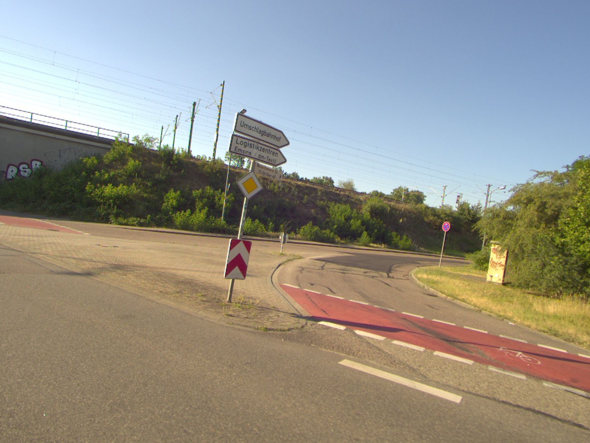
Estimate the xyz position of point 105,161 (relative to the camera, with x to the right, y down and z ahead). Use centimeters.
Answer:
(-1612, -493, 3235)

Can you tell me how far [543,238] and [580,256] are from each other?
158 cm

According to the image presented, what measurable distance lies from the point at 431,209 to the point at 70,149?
4502 cm

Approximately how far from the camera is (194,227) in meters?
27.8

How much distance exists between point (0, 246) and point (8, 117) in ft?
92.9

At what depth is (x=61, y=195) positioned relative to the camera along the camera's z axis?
27122mm

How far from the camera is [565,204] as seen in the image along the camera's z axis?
14.6 meters

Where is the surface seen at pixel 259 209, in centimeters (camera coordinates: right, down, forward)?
(-323, -109, 3507)

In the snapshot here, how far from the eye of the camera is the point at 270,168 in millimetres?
7988

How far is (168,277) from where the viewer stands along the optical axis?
9290mm

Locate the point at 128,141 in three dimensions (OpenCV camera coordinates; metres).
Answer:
(-15.64, -7.23, 35.71)

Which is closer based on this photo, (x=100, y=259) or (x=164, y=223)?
(x=100, y=259)

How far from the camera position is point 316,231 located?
109ft

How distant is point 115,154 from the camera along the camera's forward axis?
109 feet

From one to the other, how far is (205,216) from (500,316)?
21.0 m

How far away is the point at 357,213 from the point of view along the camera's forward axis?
150 feet

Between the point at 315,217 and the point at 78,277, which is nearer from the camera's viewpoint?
the point at 78,277

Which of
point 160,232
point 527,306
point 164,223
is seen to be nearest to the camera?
point 527,306

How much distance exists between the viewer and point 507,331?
29.9 feet

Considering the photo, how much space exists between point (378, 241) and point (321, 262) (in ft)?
77.6

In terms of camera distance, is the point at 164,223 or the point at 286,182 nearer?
the point at 164,223

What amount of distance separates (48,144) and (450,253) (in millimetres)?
43347

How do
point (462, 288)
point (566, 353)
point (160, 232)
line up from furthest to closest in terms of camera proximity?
point (160, 232)
point (462, 288)
point (566, 353)
